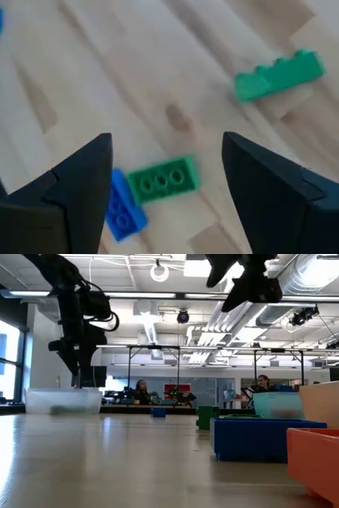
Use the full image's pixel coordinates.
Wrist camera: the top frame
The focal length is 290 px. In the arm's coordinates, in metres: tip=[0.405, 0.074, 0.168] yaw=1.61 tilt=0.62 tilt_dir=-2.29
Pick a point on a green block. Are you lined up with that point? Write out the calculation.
Green block: pixel (278, 75)
Spot straight below the gripper: (243, 123)
Gap right in the picture ≈ 0.033 m
Gap up in the picture ≈ 0.039 m
Picture right, in the arm's axes = (cos(yaw), sin(yaw)) = (cos(1.61), sin(1.61)) = (-0.039, 0.999)
Picture up, in the arm's axes = (-sin(yaw), cos(yaw)) = (-0.999, -0.039)
Move = gap right * picture right + gap up * picture up = 0.033 * (-0.039, 0.999) + 0.039 * (-0.999, -0.039) = (-0.040, 0.031) m
Goal = tip + move = (0.405, 0.074) + (-0.040, 0.031) = (0.365, 0.105) m
Length of the move = sqrt((-0.040)^2 + 0.031^2) = 0.051 m
Lined up (within 0.02 m)? 0.051 >= 0.02, so no
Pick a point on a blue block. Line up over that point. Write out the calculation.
Blue block: pixel (125, 205)
Spot straight below the gripper: (243, 123)
Gap right in the picture ≈ -0.110 m
Gap up in the picture ≈ -0.084 m
Picture right, in the arm's axes = (cos(yaw), sin(yaw)) = (cos(1.61), sin(1.61)) = (-0.039, 0.999)
Picture up, in the arm's axes = (-sin(yaw), cos(yaw)) = (-0.999, -0.039)
Move = gap right * picture right + gap up * picture up = -0.110 * (-0.039, 0.999) + (-0.084) * (-0.999, -0.039) = (0.088, -0.107) m
Goal = tip + move = (0.405, 0.074) + (0.088, -0.107) = (0.493, -0.033) m
Length of the move = sqrt(0.088^2 + (-0.107)^2) = 0.139 m
Lined up before the move (within 0.02 m)? 0.139 >= 0.02, so no
